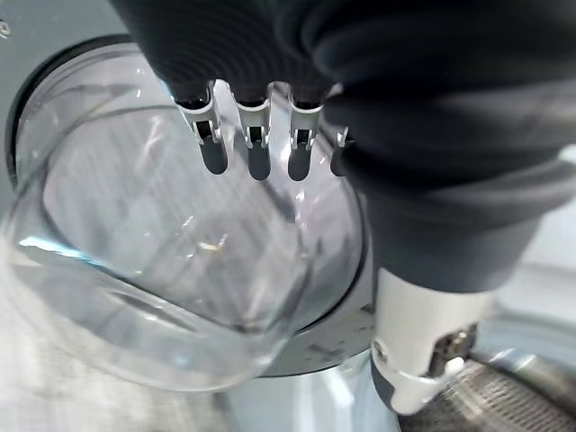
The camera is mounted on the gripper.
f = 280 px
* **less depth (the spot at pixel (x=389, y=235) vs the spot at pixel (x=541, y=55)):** The spot at pixel (x=541, y=55)
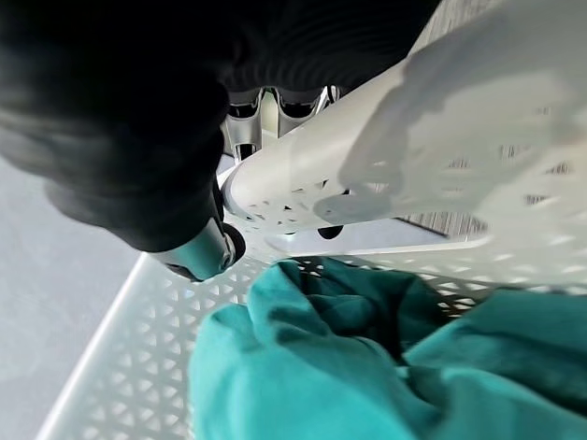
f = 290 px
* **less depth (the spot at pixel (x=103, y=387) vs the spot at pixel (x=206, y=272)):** The spot at pixel (x=206, y=272)
